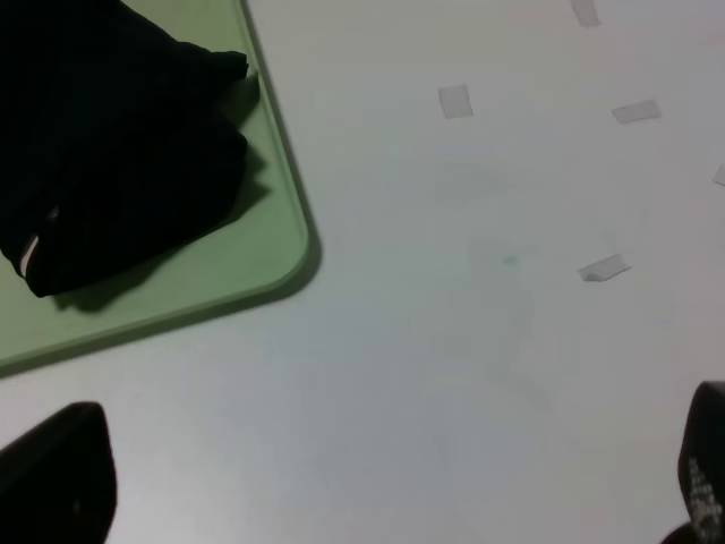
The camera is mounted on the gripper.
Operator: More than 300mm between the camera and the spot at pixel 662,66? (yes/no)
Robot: yes
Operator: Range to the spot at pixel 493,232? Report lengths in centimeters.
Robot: It's roughly 42cm from the lens.
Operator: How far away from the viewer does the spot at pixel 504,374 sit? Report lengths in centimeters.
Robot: The depth is 37cm.
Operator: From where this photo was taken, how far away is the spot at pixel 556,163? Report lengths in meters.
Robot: Approximately 0.45m.
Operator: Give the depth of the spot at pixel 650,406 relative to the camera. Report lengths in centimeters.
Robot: 36cm, roughly.
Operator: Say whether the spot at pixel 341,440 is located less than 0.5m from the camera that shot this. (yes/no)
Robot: yes
